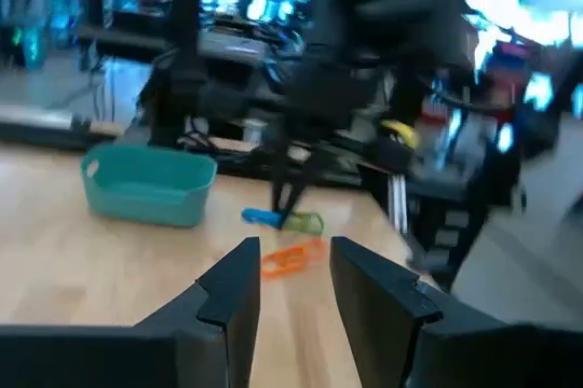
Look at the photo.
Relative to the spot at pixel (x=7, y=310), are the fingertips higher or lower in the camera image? higher
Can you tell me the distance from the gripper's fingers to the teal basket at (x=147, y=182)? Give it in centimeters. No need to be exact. 41 centimeters
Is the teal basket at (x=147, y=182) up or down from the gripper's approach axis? down
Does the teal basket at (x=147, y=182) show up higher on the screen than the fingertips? yes
